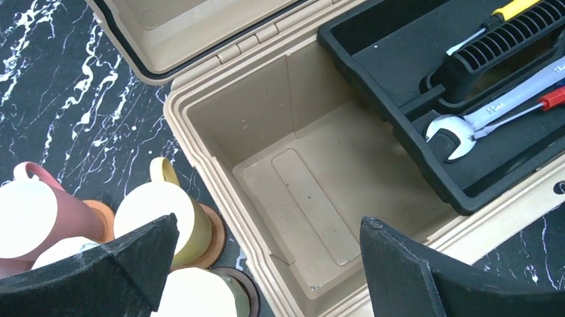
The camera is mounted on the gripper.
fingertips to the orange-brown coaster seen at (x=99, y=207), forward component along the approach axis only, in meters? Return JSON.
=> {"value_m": 0.175}
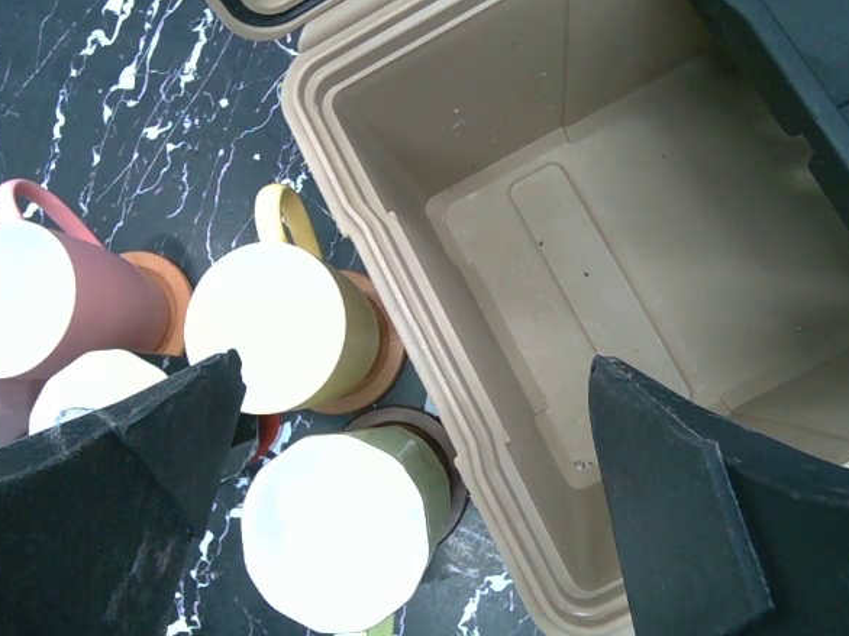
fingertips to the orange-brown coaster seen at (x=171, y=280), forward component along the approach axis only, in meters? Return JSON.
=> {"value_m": 0.195}
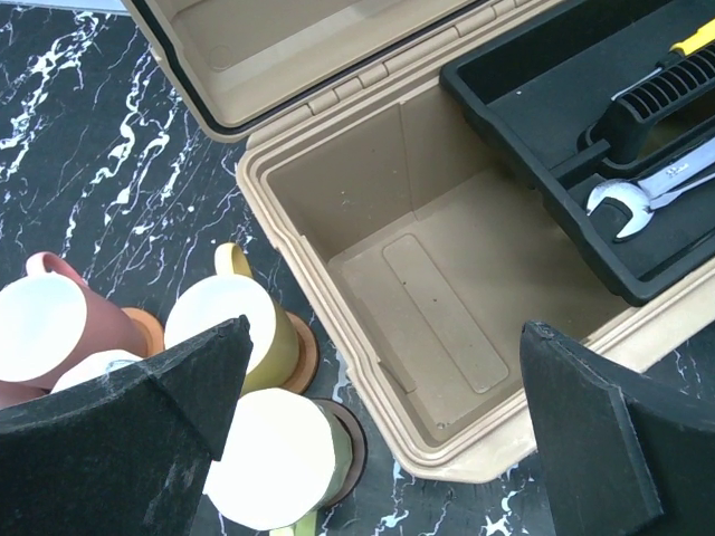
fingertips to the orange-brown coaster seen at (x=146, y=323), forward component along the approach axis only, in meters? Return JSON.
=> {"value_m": 0.176}
